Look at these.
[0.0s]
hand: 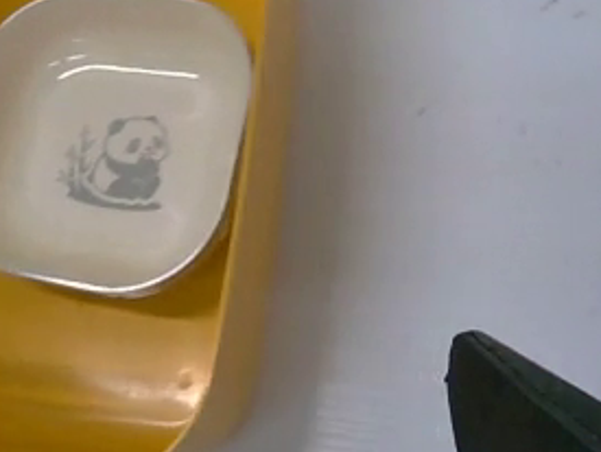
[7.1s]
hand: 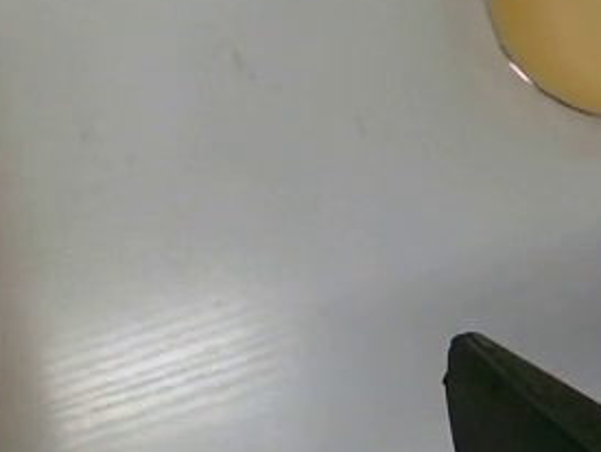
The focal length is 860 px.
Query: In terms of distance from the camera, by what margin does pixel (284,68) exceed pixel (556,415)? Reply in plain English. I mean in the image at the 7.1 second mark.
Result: That's about 23.9 cm.
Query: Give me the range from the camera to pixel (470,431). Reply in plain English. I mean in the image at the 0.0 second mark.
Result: It's roughly 13.7 cm from the lens.
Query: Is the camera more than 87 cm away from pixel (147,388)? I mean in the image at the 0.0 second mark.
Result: No.
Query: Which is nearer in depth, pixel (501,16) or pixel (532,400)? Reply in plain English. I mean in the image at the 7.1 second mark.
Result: Pixel (532,400) is the nearer one.
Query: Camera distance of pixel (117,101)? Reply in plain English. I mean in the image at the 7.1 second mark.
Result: Close to 35.1 cm.
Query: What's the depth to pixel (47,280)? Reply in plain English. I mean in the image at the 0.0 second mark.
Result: The depth is 37.1 cm.
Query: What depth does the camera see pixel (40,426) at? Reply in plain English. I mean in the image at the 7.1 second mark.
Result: Roughly 34.1 cm from the viewpoint.
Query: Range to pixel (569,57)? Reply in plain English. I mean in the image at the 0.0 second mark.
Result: I'd say 41.4 cm.
